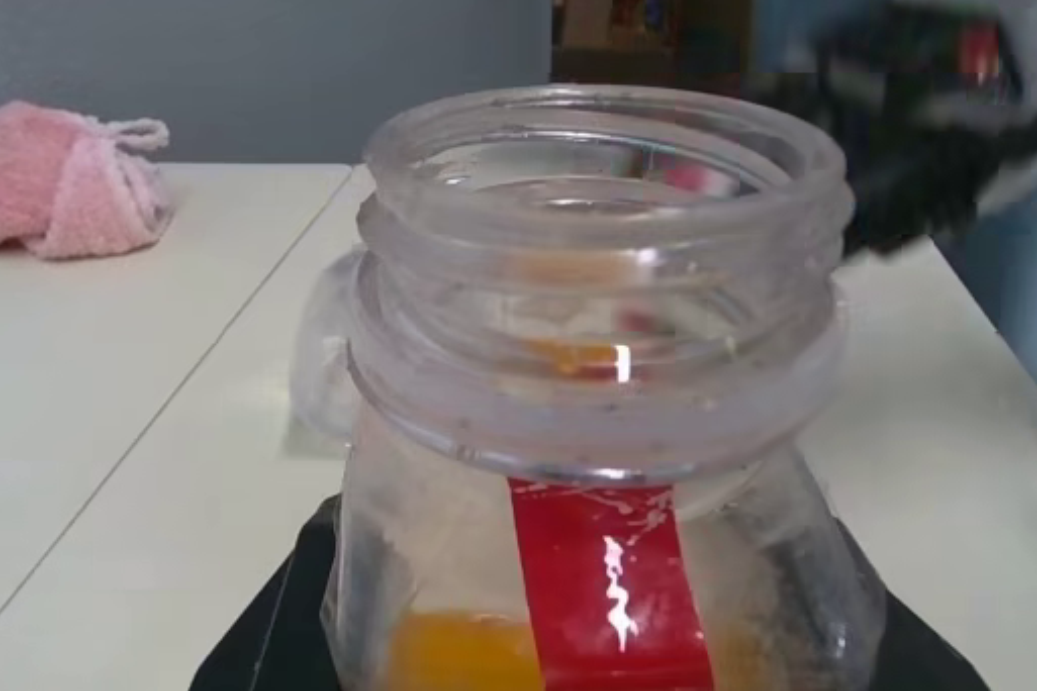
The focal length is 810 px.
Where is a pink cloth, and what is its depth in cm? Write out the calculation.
Position in the image: (47, 180)
Edge pixels: (55, 258), (66, 111)
Size in the image = √((66 − 55)² + (258 − 111)²) = 147 px
True size ≈ 9.4 cm
Depth = focal length × true size ÷ size in the image = 810 × 9.4 ÷ 147 = 51.8 cm
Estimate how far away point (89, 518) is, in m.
0.305
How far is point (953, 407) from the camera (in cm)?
34.3
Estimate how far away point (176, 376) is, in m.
0.386
